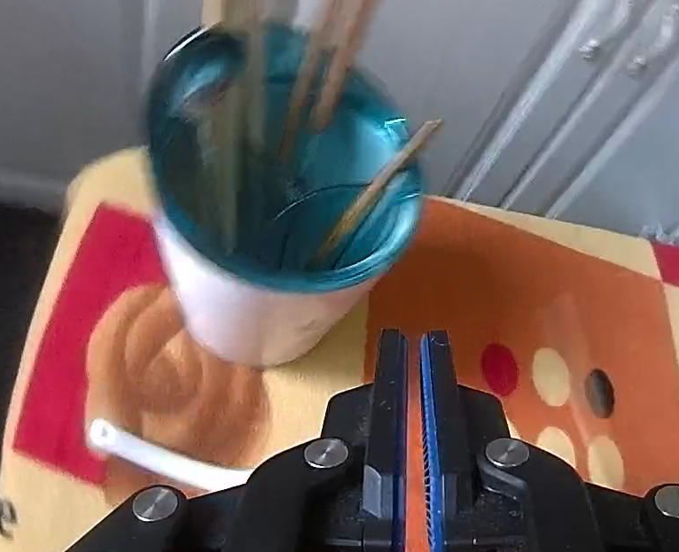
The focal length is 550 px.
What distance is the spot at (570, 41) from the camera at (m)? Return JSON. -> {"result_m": 0.529}
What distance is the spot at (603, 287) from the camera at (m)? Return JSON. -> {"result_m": 0.396}
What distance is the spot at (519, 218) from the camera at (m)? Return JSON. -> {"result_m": 0.410}
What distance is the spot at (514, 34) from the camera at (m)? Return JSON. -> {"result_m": 0.528}
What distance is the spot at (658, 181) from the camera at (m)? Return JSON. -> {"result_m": 0.737}
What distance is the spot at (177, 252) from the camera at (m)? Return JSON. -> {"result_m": 0.204}
